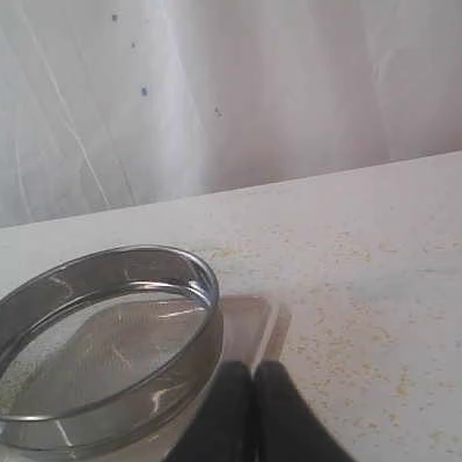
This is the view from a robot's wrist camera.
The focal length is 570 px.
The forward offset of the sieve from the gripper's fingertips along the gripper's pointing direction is 34.1 cm.
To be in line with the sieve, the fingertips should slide 12.4 cm to the left.
